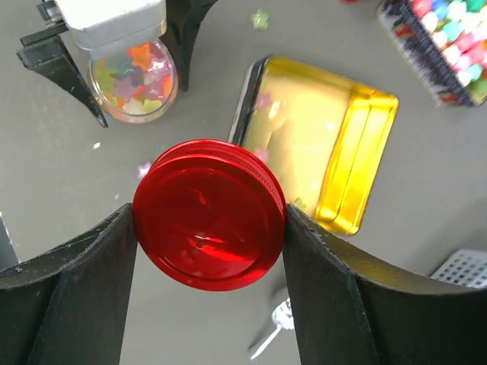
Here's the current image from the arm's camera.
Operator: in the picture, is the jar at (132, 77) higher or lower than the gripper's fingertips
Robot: Higher
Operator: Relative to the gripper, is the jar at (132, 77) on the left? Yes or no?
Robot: Yes
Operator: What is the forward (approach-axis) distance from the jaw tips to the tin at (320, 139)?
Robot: 21.0 cm
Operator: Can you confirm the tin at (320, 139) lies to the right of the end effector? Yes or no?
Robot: Yes
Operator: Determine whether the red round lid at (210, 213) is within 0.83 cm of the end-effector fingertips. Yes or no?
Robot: No
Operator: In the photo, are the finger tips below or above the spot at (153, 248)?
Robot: Above
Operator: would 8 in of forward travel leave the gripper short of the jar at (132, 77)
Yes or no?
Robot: No
